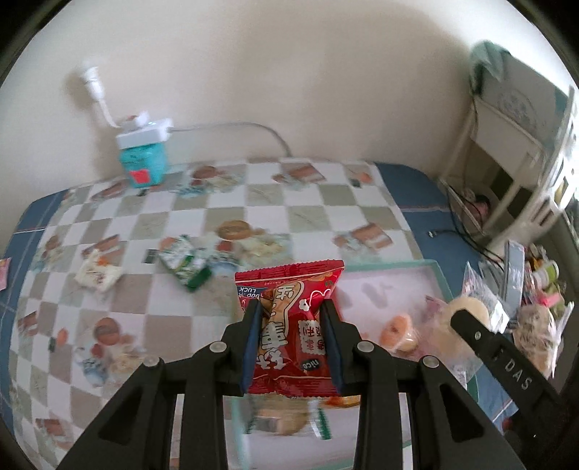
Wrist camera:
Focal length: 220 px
| distance between the point at x=325, y=252 and the point at x=286, y=432 (millimeters) | 237 |
| distance between the point at x=404, y=217 and the point at x=212, y=300 (millimeters) | 356 |
| distance between the point at x=338, y=189 and the point at x=441, y=286 (millimeters) | 253 |
